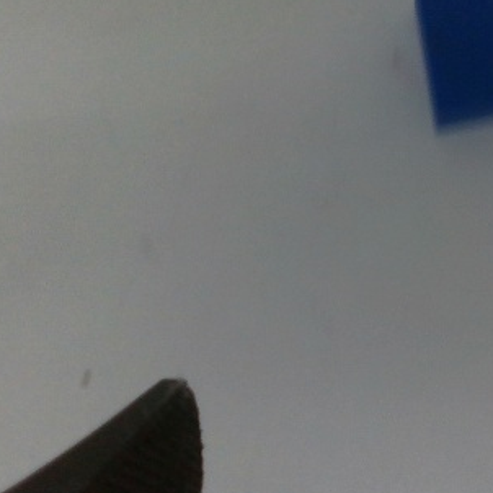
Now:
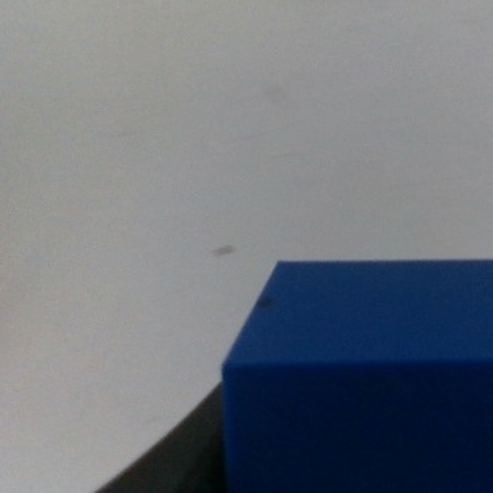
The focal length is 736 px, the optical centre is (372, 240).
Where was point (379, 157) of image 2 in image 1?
[230, 310]
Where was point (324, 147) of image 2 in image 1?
[185, 298]
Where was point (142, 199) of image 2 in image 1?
[35, 327]
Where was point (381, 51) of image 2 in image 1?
[239, 221]
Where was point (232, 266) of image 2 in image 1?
[101, 390]
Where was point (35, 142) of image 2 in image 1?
out of view
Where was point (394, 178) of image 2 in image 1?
[241, 329]
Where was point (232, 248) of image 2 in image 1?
[102, 375]
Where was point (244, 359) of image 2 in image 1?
on the gripper
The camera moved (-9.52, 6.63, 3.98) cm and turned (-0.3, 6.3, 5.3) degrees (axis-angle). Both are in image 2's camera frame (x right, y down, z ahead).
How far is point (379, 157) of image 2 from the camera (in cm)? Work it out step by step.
Same point in image 1: (230, 310)
Lens distortion: small
With the camera's turn undone = (230, 310) rotated by (0.3, -6.3, -5.3) degrees = (151, 325)
Disparity in x = 151 - 379 = -228 px
Pixels from centre = 151 - 372 = -221 px
Depth = (focal length * move right - pixels from centre * move ahead) / disparity = (736 * (-9.52) - (-221) * 3.98) / (-228) = (-7006.72 - (-879.58)) / (-228) = -6127.14 / (-228) = 26.9 cm
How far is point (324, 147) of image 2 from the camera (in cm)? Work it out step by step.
Same point in image 1: (185, 298)
Lens distortion: small
With the camera's turn undone = (185, 298) rotated by (0.3, -6.3, -5.3) degrees = (103, 317)
Disparity in x = 103 - 324 = -221 px
Pixels from centre = 103 - 372 = -269 px
Depth = (focal length * move right - pixels from centre * move ahead) / disparity = (736 * (-9.52) - (-269) * 3.98) / (-221) = (-7006.72 - (-1070.62)) / (-221) = -5936.1 / (-221) = 26.9 cm
